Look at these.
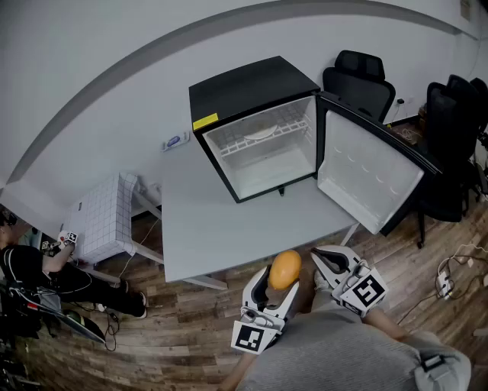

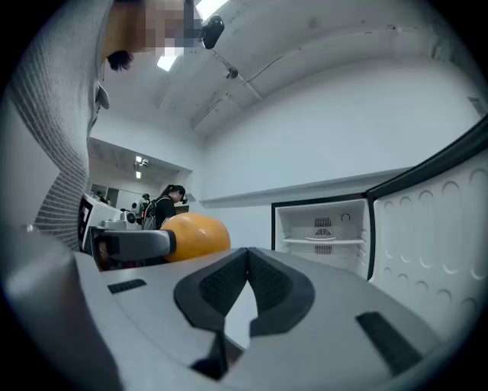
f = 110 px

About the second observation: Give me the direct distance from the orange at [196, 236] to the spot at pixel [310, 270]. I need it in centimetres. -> 10 cm.
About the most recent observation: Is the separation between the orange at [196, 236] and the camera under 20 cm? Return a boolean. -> True
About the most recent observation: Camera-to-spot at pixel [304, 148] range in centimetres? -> 117 cm.
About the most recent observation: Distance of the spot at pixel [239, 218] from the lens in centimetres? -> 150 cm.
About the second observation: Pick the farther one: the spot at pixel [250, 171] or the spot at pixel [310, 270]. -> The spot at pixel [250, 171].
